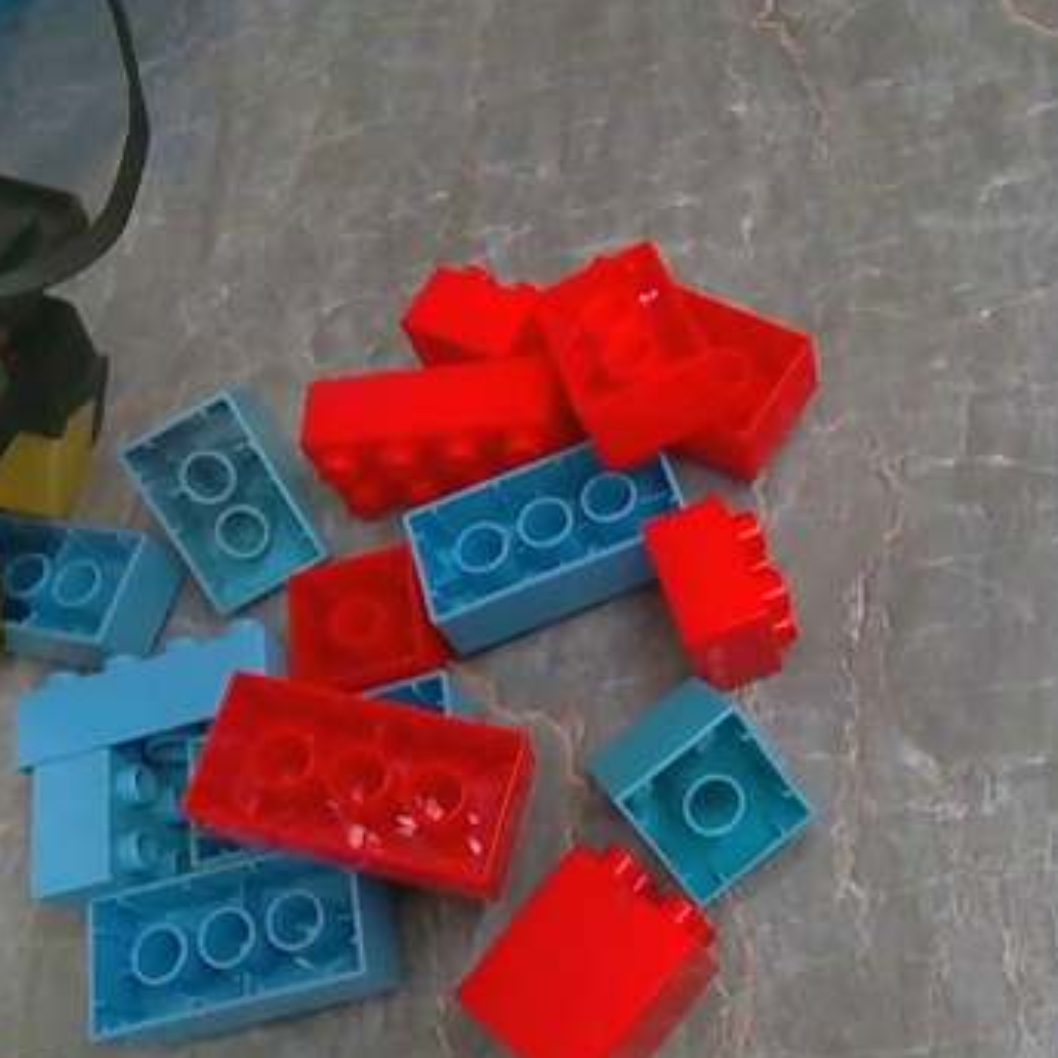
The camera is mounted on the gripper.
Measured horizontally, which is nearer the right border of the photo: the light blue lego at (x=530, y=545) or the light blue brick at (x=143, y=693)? the light blue lego
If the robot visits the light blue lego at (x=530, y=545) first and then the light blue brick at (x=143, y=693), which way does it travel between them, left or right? left
